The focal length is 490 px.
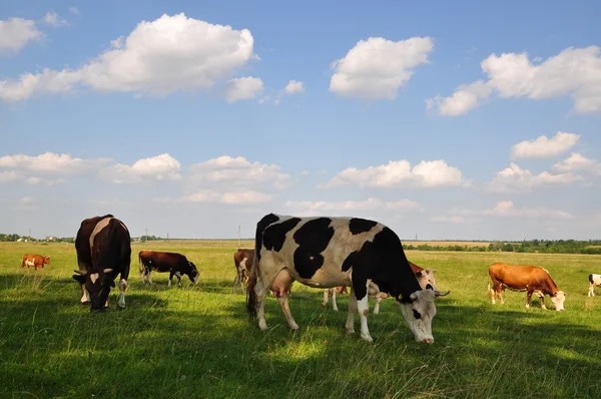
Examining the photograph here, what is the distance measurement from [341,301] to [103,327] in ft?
34.4

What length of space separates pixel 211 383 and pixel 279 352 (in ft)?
6.01

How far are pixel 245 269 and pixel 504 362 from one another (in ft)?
50.8

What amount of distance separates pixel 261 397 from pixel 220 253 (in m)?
59.5

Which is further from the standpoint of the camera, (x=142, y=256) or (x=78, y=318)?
(x=142, y=256)

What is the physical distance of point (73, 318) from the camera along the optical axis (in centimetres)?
951

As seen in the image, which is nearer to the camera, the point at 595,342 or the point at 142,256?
the point at 595,342

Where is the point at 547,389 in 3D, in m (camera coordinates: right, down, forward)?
(3.59, 2.76, 7.12)

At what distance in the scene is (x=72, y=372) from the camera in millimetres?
6285

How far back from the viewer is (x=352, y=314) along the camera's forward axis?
9953 mm

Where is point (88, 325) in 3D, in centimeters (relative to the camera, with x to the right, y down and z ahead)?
(-382, 227, 884)

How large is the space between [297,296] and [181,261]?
9622 millimetres

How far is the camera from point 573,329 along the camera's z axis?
1366 centimetres

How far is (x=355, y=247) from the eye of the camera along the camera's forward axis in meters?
9.73

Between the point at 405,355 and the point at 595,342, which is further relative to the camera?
the point at 595,342

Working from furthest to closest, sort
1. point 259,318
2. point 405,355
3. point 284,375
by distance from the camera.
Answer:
point 259,318 > point 405,355 > point 284,375

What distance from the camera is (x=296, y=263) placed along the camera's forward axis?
10.1m

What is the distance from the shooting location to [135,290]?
16.6 meters

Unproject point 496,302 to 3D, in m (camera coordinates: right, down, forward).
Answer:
(8.41, 4.41, 21.05)

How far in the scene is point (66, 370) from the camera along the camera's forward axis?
20.7ft

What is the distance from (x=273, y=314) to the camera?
1234 cm

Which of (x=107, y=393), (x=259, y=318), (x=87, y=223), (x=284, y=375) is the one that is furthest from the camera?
(x=87, y=223)

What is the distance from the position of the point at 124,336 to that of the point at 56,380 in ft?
6.72
